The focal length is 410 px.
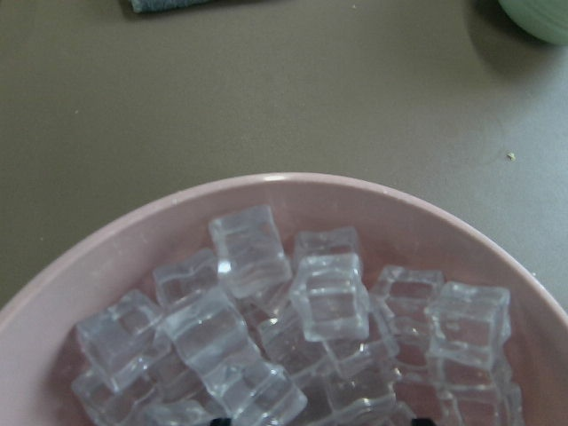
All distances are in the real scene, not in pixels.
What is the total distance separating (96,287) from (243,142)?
136 millimetres

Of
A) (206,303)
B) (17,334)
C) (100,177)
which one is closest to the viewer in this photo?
(17,334)

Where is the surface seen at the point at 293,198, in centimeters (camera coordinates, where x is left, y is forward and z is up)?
(-0.3, 14.2, 0.5)

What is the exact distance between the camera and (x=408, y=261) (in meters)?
0.156

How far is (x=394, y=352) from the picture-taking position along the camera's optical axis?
0.156 meters

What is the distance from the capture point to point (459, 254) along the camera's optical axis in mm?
141

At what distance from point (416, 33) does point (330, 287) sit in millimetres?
244

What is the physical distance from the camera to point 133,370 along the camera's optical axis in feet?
0.460

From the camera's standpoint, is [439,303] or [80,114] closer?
[439,303]

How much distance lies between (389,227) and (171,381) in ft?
0.308

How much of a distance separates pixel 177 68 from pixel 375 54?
5.49 inches

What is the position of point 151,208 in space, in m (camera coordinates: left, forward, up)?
(0.041, 0.127, 0.001)

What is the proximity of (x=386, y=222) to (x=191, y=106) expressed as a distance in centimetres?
15.7

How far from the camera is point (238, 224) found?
0.481ft

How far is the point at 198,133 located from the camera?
0.246 metres

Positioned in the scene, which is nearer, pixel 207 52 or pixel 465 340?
pixel 465 340

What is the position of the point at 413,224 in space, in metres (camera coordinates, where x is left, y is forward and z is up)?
(-0.044, 0.142, -0.005)

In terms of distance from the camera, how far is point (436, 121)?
0.283 meters

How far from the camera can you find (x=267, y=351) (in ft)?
0.492

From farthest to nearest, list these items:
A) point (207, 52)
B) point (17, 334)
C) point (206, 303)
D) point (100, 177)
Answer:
point (207, 52) > point (100, 177) > point (206, 303) > point (17, 334)

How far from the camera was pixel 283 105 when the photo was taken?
265 mm

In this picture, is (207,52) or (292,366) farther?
(207,52)

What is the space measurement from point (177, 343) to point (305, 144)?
6.07 inches
